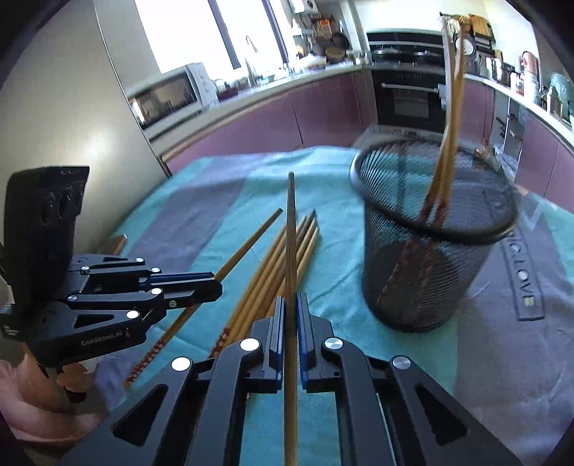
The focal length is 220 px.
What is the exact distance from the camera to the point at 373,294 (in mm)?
130

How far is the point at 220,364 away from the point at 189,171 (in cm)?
45.6

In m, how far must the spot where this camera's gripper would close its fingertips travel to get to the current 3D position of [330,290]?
0.039

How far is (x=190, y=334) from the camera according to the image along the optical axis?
0.156m

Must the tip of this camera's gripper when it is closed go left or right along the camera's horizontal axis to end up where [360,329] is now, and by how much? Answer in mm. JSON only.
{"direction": "right", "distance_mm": 45}

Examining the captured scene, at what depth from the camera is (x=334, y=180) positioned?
23.5 centimetres

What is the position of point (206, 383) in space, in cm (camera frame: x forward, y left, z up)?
(6.1, 2.8, -4.6)

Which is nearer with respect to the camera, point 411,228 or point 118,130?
point 411,228

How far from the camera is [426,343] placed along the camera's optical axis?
4.25 inches

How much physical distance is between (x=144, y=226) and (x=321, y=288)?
1.018ft

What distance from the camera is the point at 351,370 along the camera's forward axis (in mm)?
62

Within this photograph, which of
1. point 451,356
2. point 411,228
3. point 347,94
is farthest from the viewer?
point 347,94

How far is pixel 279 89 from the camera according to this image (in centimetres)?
81.8

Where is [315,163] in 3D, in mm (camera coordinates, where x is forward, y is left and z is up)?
(269, -34, 108)

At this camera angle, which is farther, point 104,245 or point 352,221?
point 104,245

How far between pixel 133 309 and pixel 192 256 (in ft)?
0.401

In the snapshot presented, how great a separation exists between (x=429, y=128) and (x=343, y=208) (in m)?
2.170

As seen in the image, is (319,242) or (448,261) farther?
(319,242)

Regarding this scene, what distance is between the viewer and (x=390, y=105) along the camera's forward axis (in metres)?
1.623

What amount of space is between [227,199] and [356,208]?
162mm

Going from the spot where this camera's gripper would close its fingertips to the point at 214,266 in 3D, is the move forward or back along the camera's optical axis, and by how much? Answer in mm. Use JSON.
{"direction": "forward", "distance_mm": 73}

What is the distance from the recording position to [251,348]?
75mm

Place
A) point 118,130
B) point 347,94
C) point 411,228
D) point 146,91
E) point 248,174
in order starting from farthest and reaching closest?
point 347,94 → point 146,91 → point 118,130 → point 248,174 → point 411,228

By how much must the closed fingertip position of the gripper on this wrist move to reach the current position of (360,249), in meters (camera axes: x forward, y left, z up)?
(0.042, -0.056, 0.035)

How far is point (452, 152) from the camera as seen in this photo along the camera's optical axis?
0.082 m

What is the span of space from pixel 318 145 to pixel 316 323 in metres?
1.312

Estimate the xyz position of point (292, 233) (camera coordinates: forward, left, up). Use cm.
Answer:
(15.5, -0.2, 1.0)
